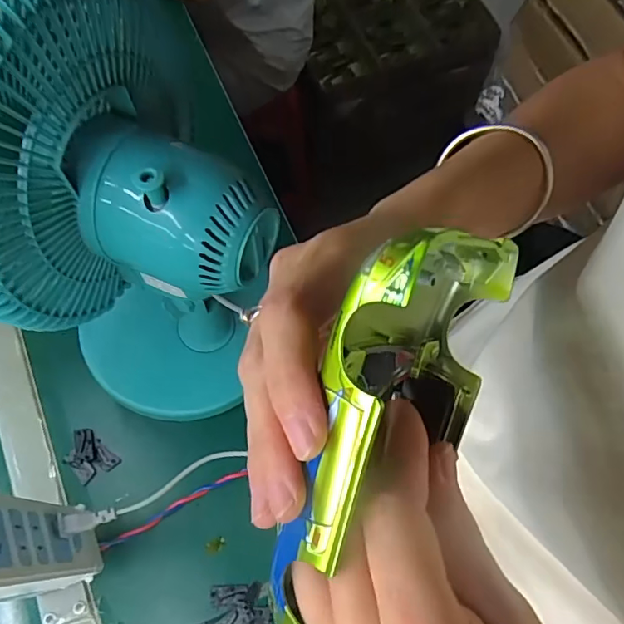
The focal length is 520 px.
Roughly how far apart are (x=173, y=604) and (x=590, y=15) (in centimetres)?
67.3

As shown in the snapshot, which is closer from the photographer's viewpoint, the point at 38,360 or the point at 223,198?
the point at 223,198

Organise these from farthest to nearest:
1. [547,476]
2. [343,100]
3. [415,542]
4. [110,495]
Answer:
1. [343,100]
2. [110,495]
3. [547,476]
4. [415,542]

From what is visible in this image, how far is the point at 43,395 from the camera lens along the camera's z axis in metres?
0.479

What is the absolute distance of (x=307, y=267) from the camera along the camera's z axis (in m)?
0.158

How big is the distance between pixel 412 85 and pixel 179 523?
1.204 metres

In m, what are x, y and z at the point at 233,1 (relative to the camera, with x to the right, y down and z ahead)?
(-0.125, -0.470, 0.864)

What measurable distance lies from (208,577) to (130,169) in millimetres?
333

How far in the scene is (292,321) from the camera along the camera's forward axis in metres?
0.139

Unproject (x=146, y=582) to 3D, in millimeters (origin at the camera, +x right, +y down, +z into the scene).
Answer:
(-144, 235, 419)

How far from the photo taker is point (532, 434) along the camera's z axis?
26.4 centimetres

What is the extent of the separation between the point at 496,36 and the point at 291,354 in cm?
147.2

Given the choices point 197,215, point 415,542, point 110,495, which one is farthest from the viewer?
point 110,495

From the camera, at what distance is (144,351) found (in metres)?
0.486

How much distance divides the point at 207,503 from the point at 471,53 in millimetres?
1297

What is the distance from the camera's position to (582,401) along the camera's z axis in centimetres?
23.2

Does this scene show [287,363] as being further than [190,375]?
No

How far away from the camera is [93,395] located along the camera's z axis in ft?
1.615

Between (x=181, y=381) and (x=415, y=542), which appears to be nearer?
(x=415, y=542)

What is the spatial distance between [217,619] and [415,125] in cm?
124.4

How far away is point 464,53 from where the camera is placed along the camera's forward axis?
1366 millimetres

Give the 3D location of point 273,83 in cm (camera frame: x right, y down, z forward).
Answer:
(-7.5, -40.5, 100.2)

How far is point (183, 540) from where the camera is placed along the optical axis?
1.430 ft
